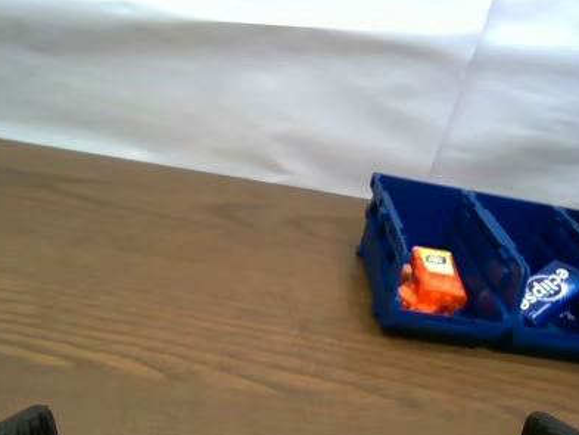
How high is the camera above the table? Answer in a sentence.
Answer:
It's 245 millimeters up.
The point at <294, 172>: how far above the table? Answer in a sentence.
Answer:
It's 21 millimeters up.
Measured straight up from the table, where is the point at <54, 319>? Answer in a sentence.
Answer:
Its height is 0 millimeters.
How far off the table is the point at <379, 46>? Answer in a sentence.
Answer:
It's 184 millimeters up.
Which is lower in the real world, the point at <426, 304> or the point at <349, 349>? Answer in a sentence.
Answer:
It's the point at <349, 349>.
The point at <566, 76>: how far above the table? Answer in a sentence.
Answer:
Its height is 191 millimeters.
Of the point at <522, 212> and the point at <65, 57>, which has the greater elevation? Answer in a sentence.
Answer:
The point at <65, 57> is higher.
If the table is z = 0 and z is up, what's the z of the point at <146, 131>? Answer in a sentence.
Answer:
Its height is 40 millimeters.
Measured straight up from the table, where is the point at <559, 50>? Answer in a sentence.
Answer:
It's 215 millimeters up.
